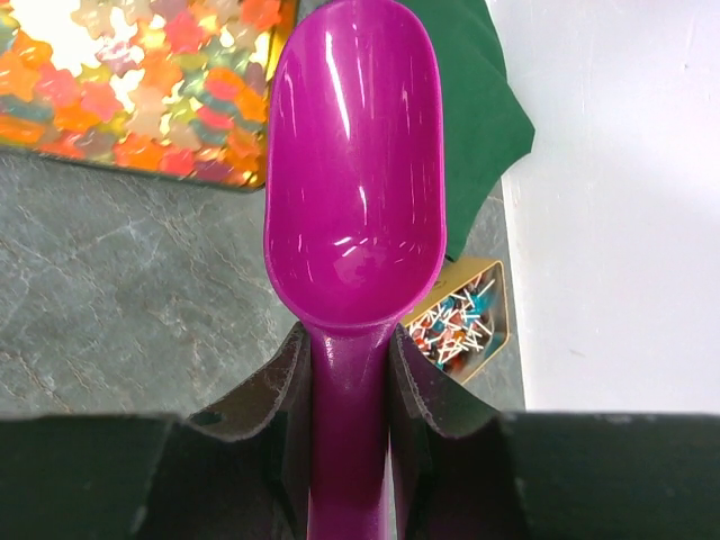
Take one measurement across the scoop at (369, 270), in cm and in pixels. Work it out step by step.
True size: about 4.7 cm
Edges: (268, 270), (438, 270)
Apparent size = 438 - 268 = 170 px
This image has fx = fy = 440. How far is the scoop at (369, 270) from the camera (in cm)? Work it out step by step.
Depth = focal length * true size / apparent size = 440 * 4.7 / 170 = 12.2 cm
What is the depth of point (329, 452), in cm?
12.0
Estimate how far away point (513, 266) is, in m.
0.65
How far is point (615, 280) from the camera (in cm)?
55.3
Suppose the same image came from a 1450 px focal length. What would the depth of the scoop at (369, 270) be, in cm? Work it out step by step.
Depth = focal length * true size / apparent size = 1450 * 4.7 / 170 = 40.1 cm
